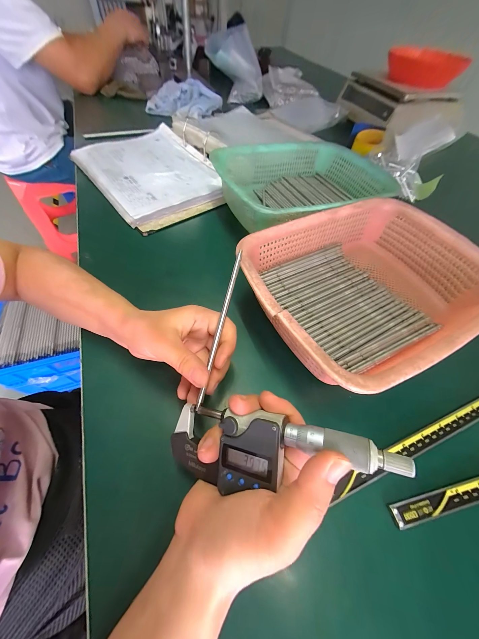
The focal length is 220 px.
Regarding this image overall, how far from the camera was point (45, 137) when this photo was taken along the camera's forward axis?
0.759 m

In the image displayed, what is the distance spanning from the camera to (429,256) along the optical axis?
323 millimetres

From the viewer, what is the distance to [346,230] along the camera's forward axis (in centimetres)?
34.7

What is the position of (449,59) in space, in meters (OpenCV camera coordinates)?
(0.514, -0.636, 0.538)

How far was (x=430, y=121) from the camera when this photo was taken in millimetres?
487

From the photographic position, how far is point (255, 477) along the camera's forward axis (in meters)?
0.141

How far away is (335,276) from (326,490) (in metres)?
0.265

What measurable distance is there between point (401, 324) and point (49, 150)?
1.147 metres

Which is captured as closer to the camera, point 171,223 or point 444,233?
point 444,233

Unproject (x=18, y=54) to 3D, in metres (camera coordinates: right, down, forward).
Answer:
(-0.563, -0.673, 0.558)

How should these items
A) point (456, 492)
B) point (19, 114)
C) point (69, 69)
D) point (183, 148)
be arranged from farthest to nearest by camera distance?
point (19, 114), point (69, 69), point (183, 148), point (456, 492)

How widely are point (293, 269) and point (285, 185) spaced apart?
0.252 metres

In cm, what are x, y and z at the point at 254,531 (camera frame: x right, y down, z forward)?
(0.8, 10.8, 11.2)

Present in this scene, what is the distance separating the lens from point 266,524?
0.368 feet

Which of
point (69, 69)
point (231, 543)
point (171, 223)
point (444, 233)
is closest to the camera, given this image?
point (231, 543)

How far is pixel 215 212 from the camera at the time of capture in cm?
42.4

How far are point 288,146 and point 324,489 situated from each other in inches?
21.51

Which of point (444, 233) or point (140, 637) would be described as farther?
point (444, 233)

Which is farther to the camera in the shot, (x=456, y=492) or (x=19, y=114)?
(x=19, y=114)

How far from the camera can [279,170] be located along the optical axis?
46.2cm

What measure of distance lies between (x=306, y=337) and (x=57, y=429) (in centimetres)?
36.8

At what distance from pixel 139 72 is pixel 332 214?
921 millimetres

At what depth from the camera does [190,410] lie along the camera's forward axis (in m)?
0.181
